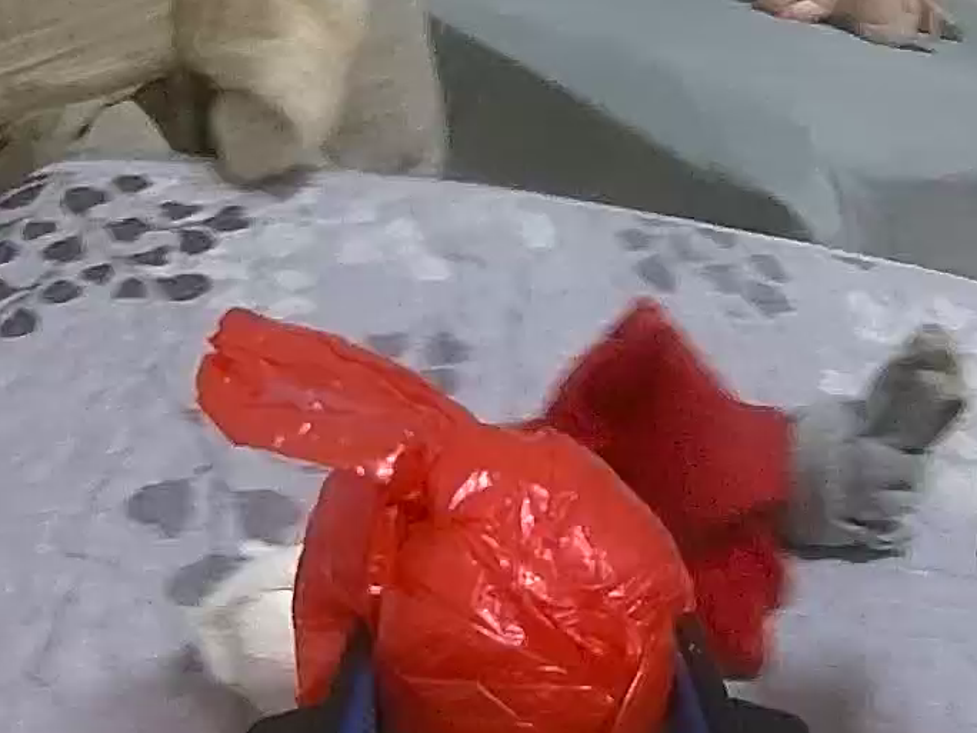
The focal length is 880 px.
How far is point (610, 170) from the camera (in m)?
0.794
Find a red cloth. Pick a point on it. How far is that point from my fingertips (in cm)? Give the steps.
Where the fingertips would meet: at (521, 642), depth ≈ 13.1 cm
Red cloth: at (702, 455), depth ≈ 25.7 cm
Ahead = object depth - fingertip depth = 25.7 - 13.1 = 12.6 cm
Right of the fingertips ≈ 5.4 cm
Down from the fingertips ≈ -2.3 cm
Straight-line distance = sqrt(ahead^2 + right^2 + down^2) = sqrt(12.6^2 + 5.4^2 + (-2.3)^2) = 13.9 cm
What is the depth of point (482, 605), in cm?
11.0
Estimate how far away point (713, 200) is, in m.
0.702
